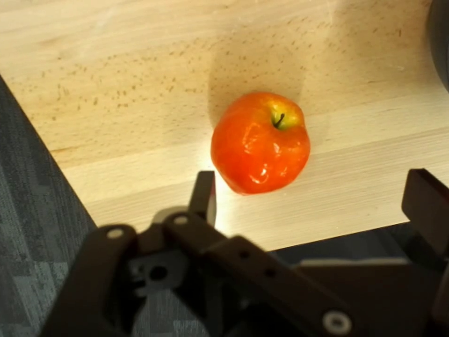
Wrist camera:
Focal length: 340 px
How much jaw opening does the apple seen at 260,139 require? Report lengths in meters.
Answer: 0.072 m.
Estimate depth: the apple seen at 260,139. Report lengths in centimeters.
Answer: 23.7 cm.
